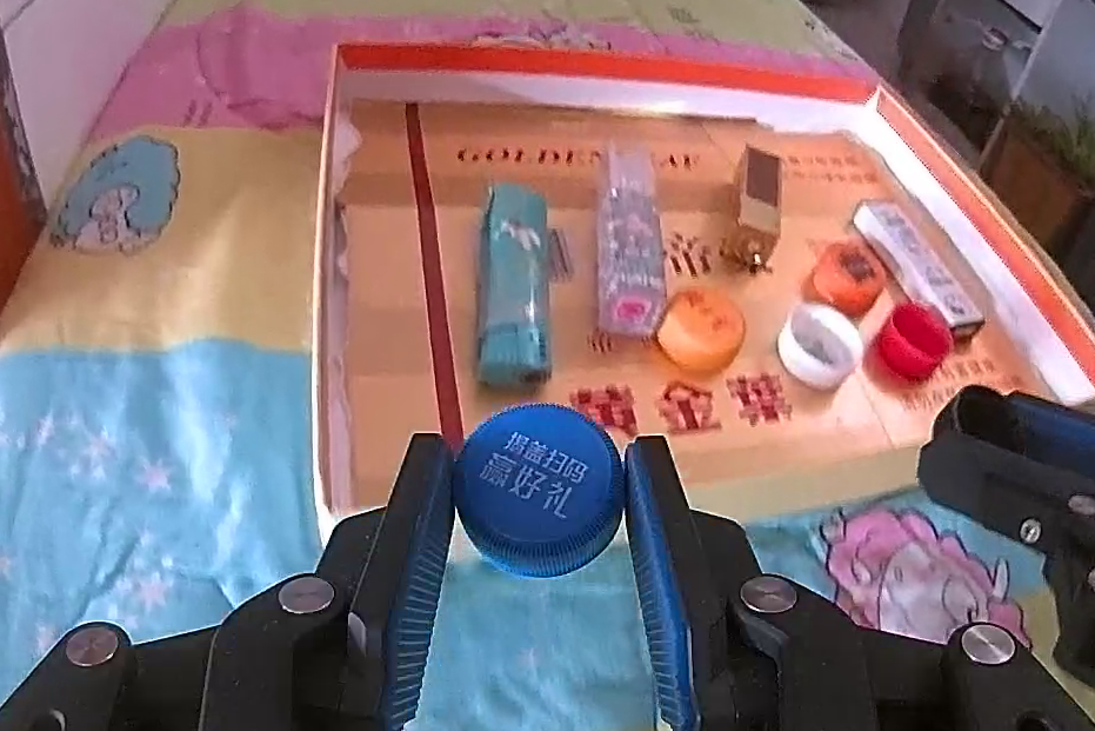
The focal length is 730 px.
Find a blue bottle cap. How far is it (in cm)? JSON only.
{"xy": [534, 478], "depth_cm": 11.6}
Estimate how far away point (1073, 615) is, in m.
0.092
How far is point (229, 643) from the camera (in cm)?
6.8
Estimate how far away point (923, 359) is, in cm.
24.3
